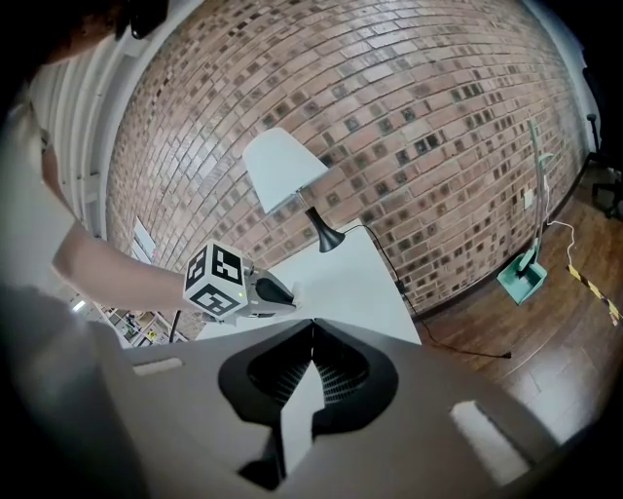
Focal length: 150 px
A string stretched from the spot at (x=367, y=128) to the spot at (x=202, y=207) would measure 29.7 in.
A string stretched from the white-shaded lamp at (x=284, y=168) to the brick wall at (x=409, y=136) would measure 17.2 in.
A string stretched from the spot at (x=336, y=243) to the spot at (x=369, y=121) would measure 16.4 in.
A string stretched from the spot at (x=314, y=313) to the spot at (x=181, y=260) would measure 40.3 in.
Of the two, the spot at (x=350, y=302) and the brick wall at (x=409, y=136), the one nearest the camera is the spot at (x=350, y=302).
For the spot at (x=367, y=128) versus the white-shaded lamp at (x=284, y=168), closer to the camera is the white-shaded lamp at (x=284, y=168).
The distance between the lens and the spot at (x=314, y=313) is 9.9 in.
